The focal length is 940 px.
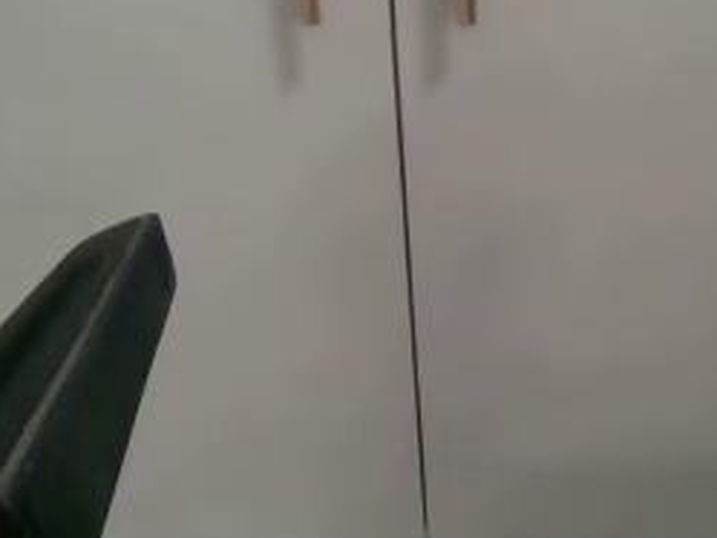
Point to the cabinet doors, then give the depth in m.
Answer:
(398, 96), 0.487 m

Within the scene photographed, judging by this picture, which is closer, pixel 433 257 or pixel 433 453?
pixel 433 257

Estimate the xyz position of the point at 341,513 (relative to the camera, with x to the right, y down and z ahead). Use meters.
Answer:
(-0.011, 0.177, 0.684)

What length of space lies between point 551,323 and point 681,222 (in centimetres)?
10.0

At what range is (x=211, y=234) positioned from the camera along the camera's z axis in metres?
0.544

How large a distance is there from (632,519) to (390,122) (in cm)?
35.8

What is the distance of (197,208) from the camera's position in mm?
536

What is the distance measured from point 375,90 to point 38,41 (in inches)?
6.63

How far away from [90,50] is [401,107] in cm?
15.7

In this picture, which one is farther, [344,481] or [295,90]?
[344,481]

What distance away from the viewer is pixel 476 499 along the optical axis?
0.662 meters

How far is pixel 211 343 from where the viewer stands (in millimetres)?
593

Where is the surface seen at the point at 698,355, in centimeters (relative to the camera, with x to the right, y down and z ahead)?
(21.2, 5.3, 56.5)

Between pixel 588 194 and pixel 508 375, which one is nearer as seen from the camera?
pixel 588 194

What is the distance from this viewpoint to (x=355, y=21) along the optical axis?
0.460 meters

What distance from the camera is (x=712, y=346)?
0.559 m

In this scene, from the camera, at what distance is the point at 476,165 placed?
502mm

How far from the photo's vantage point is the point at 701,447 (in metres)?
0.613
